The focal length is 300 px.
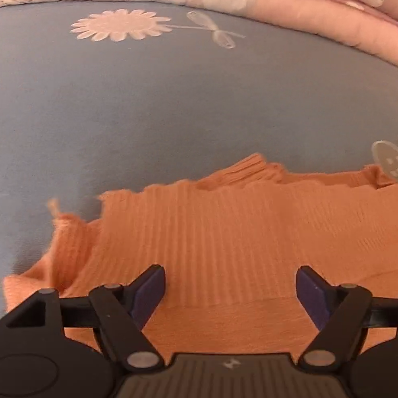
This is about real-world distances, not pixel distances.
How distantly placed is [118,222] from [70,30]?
12.98 inches

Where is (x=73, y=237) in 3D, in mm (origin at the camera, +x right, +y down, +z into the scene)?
(-69, 21, 156)

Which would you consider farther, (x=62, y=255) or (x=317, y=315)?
(x=62, y=255)

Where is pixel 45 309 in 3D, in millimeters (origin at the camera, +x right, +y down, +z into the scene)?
(-50, 35, 84)

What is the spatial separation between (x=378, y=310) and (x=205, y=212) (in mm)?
127

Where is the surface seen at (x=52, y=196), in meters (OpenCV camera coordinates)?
(-0.109, -0.002, 0.205)

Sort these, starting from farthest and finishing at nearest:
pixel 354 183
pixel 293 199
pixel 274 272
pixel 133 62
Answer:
pixel 133 62, pixel 354 183, pixel 293 199, pixel 274 272

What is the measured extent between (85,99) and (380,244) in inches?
11.49

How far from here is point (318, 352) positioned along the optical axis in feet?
0.189

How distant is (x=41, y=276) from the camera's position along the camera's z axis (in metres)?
0.157

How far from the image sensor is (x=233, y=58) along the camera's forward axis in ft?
1.188

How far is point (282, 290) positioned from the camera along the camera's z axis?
16.4 centimetres

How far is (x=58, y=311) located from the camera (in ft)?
0.271

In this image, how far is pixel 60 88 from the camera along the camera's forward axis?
274 mm

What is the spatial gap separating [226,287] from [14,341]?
0.400 feet

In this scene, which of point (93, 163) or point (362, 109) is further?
point (362, 109)

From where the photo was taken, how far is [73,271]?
150 millimetres

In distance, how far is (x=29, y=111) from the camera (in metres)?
0.250

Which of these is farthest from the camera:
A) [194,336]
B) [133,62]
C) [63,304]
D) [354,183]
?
[133,62]

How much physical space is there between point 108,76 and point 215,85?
118 millimetres

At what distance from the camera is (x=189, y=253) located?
175 mm

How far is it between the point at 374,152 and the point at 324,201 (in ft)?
0.508

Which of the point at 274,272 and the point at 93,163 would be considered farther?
the point at 93,163
